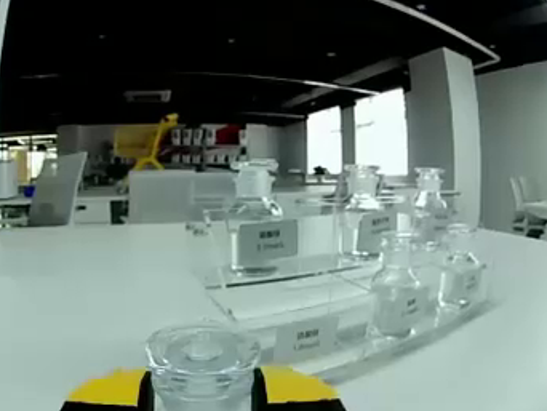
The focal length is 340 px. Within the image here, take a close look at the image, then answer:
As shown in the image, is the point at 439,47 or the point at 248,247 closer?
the point at 248,247

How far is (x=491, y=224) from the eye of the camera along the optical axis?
4275 mm

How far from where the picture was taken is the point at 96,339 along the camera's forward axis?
25.5 cm

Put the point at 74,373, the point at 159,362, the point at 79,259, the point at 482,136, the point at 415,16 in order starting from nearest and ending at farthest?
1. the point at 159,362
2. the point at 74,373
3. the point at 79,259
4. the point at 415,16
5. the point at 482,136

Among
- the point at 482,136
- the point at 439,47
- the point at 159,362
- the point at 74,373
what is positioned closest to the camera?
the point at 159,362

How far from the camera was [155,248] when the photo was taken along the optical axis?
2.091 feet

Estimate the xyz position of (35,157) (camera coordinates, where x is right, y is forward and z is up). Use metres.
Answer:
(-3.701, 4.340, 0.782)

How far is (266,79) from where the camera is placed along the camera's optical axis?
16.189ft

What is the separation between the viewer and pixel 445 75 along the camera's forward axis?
12.277ft

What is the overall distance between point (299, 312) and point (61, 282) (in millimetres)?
347

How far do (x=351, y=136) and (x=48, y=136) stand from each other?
493.3 centimetres

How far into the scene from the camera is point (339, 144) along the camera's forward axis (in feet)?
17.686

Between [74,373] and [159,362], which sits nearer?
[159,362]

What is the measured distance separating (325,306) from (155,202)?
0.872 meters

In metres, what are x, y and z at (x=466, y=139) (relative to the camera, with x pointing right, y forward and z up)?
(2.557, 3.836, 0.818)

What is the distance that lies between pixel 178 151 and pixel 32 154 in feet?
7.920

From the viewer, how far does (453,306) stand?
1.019 feet

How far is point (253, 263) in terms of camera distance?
25.2 centimetres

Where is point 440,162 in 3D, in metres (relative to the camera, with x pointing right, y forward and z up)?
(2.179, 3.954, 0.534)

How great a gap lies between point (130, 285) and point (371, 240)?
309 millimetres

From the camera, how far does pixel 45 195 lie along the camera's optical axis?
139.9cm

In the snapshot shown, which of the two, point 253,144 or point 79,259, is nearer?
point 79,259

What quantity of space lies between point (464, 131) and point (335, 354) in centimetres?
448.5
